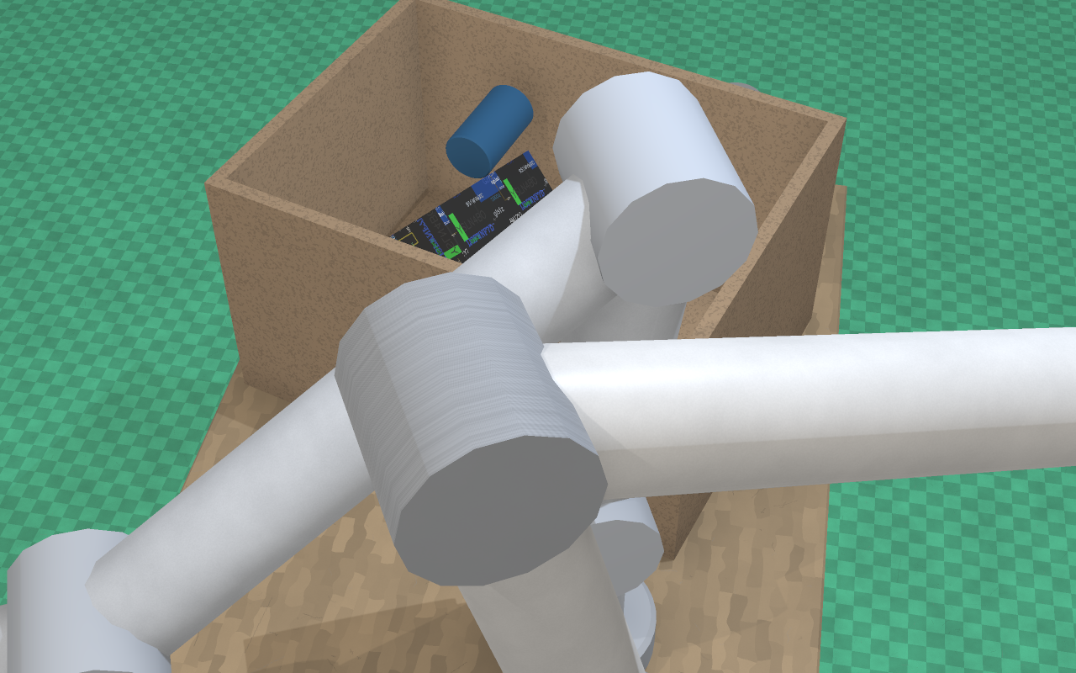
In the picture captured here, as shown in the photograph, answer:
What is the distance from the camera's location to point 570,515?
60.7 cm

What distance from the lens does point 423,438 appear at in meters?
0.572

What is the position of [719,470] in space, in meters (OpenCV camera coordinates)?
(0.077, 0.057, 0.637)

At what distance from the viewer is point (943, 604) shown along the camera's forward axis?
6.541ft

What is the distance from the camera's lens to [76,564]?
2.716 feet

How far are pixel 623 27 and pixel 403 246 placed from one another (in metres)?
1.963

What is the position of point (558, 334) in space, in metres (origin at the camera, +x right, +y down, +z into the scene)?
(0.011, -0.001, 0.809)

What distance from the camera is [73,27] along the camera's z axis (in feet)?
9.685

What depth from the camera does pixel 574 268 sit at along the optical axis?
78.9cm

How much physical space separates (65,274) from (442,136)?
4.098 ft

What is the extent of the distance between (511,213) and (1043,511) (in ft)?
3.831

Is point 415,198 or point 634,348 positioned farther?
point 415,198

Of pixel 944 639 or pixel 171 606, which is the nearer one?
pixel 171 606

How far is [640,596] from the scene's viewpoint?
42.96 inches

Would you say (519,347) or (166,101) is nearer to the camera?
(519,347)

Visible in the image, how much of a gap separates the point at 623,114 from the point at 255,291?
0.485 m

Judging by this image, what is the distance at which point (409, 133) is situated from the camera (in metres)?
1.384
